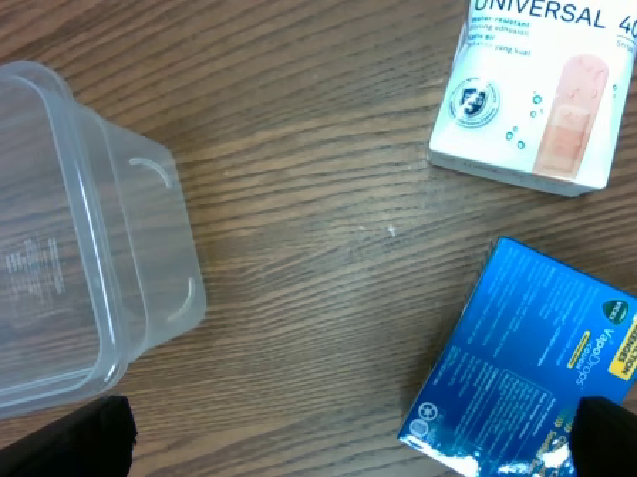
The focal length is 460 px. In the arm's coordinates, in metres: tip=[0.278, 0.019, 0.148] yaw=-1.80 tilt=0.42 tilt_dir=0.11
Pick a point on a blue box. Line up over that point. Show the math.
Blue box: at (556, 338)
Spot straight below the gripper: (390, 309)
Gap right in the picture ≈ 0.078 m
Gap up in the picture ≈ -0.007 m
Picture right, in the arm's axes = (cos(yaw), sin(yaw)) = (cos(-1.80), sin(-1.80)) = (-0.227, -0.974)
Picture up, in the arm's axes = (-sin(yaw), cos(yaw)) = (0.974, -0.227)
Move = gap right × picture right + gap up × picture up = 0.078 × (-0.227, -0.974) + (-0.007) × (0.974, -0.227) = (-0.025, -0.074) m
Target = tip + move = (0.278, 0.019) + (-0.025, -0.074) = (0.253, -0.055) m
Length of the move = √((-0.025)² + (-0.074)²) = 0.078 m
Lined up already (within 0.02 m)? 0.078 ≥ 0.02, so no
